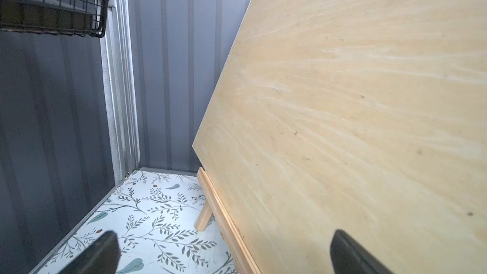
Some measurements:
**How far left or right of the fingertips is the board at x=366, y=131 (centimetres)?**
9 cm right

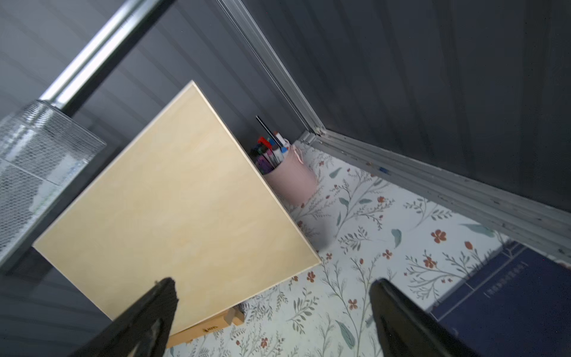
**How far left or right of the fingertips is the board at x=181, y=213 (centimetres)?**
15 cm left

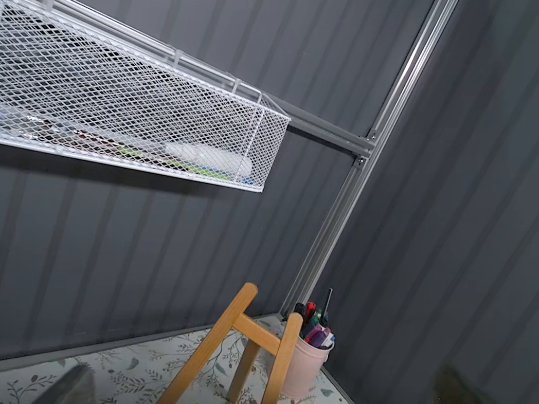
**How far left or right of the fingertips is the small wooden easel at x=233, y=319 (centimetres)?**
4 cm left

